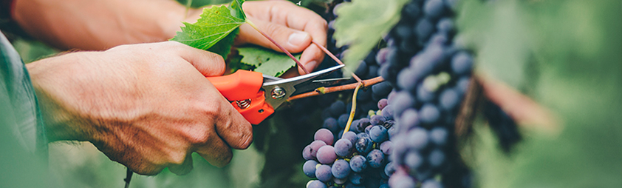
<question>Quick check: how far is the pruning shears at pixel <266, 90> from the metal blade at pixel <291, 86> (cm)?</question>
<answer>approximately 1.9 centimeters</answer>
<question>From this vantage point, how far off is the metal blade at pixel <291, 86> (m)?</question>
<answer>approximately 0.264 meters</answer>
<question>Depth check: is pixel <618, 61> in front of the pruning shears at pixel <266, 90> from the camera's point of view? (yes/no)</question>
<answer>yes</answer>
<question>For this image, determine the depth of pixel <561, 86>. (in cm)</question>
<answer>approximately 11.7 centimeters</answer>
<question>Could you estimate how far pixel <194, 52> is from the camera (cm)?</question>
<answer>approximately 26.7 centimeters</answer>
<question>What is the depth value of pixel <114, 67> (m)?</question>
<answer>approximately 0.252 meters</answer>
